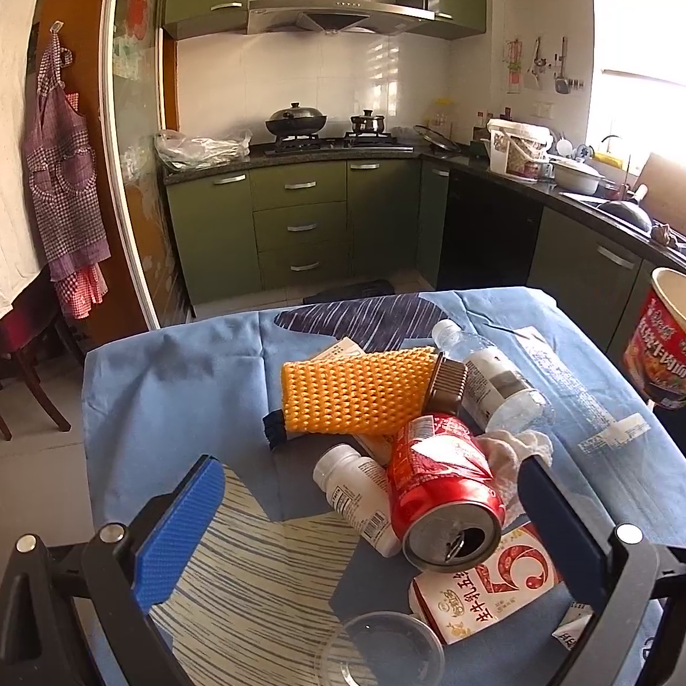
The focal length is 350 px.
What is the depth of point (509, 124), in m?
0.989
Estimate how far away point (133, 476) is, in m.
0.263
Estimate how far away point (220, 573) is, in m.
0.210
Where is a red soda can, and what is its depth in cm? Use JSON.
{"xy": [439, 495], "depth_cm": 16.9}
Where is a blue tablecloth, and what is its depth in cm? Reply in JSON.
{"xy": [172, 398], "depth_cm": 34.2}
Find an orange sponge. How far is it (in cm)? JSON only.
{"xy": [356, 390], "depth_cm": 27.9}
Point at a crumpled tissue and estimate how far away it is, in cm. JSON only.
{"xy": [517, 449], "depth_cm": 24.5}
